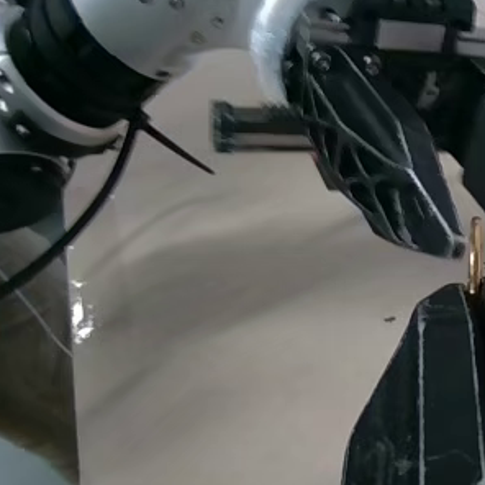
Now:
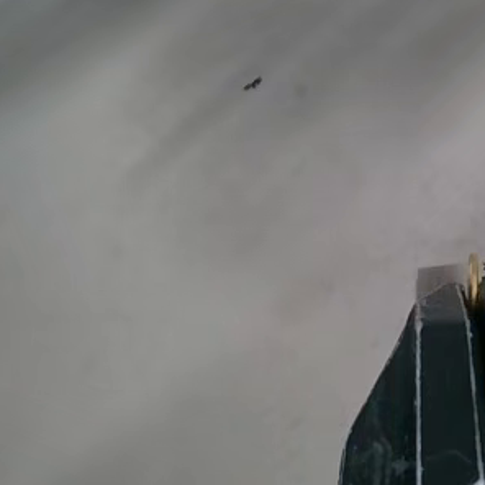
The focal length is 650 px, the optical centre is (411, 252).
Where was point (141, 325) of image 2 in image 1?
[326, 439]
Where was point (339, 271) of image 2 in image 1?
hidden
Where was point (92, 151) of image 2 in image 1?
[292, 328]
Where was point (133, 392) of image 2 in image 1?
[320, 474]
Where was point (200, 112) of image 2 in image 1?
[366, 326]
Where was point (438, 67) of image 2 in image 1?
out of view
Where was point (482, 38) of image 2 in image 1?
out of view
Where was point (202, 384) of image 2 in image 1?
hidden
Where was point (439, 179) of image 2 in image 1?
out of view
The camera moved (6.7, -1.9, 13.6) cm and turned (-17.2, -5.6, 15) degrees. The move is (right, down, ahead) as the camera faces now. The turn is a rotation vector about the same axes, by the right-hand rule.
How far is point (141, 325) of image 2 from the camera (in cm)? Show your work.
In image 1: (326, 439)
Lens distortion: small
Without the rotation = (326, 439) rotated by (17.2, 5.6, -15) degrees = (416, 247)
Shift in x = 416 − 141 = 275 px
Pixels from centre = 416 − 411 = 5 px
Depth = (focal length × move right − pixels from centre × move ahead) ÷ shift = (650 × 6.7 − 5 × 13.6) ÷ 275 = (4355 − 68) ÷ 275 = 4287 ÷ 275 = 15.6 cm
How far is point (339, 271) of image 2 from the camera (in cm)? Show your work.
In image 1: hidden, so can't triangulate
Depth ≈ 14.3 cm
